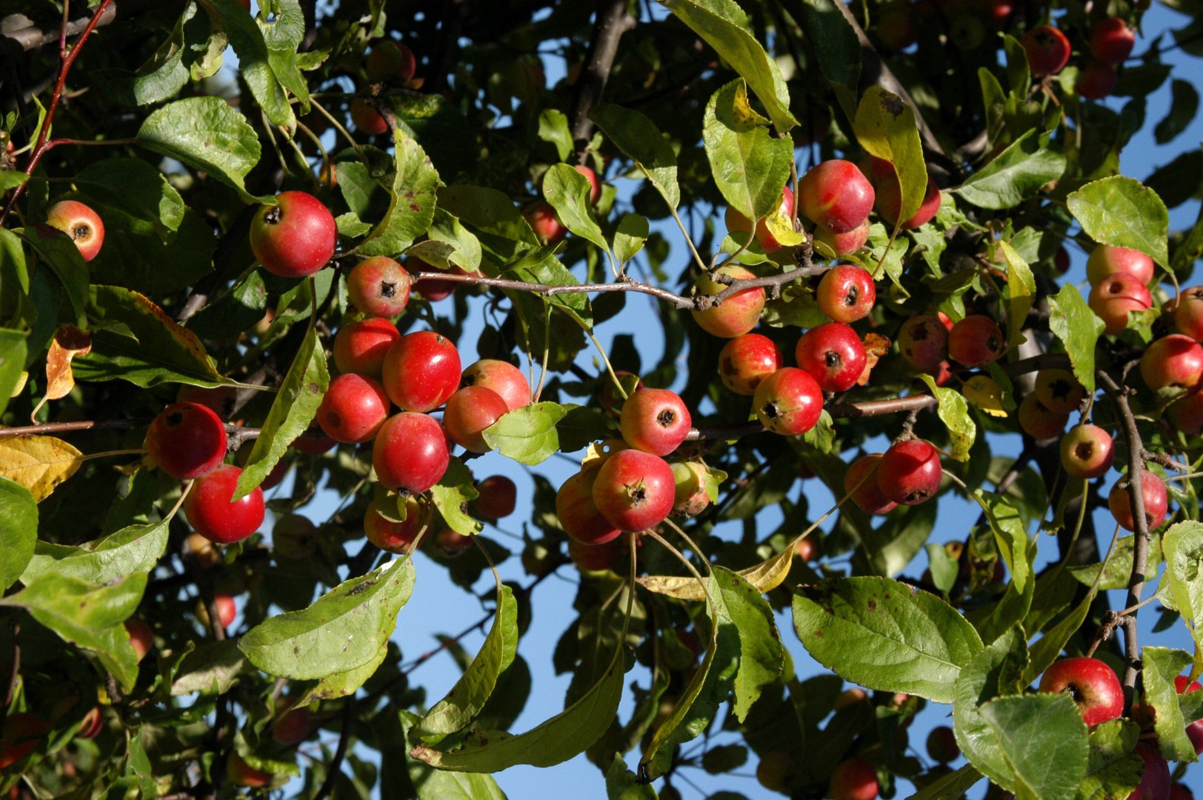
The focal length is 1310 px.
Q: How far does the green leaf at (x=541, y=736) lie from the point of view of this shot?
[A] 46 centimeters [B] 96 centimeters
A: [A] 46 centimeters
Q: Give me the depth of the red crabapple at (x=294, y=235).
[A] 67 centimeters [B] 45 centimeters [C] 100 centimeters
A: [B] 45 centimeters
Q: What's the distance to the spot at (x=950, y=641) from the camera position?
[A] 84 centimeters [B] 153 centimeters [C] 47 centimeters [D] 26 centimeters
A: [C] 47 centimeters
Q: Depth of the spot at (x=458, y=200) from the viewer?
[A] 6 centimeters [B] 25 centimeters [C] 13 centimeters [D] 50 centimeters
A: [D] 50 centimeters
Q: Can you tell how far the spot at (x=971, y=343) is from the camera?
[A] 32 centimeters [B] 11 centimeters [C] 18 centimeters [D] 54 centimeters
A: [D] 54 centimeters
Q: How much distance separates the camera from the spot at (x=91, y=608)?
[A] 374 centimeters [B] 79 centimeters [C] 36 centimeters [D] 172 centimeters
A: [C] 36 centimeters
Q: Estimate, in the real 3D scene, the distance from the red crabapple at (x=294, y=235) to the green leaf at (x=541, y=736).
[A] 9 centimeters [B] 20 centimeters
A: [B] 20 centimeters
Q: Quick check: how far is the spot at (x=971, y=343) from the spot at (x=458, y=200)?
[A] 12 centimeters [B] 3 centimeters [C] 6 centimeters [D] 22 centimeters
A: [D] 22 centimeters
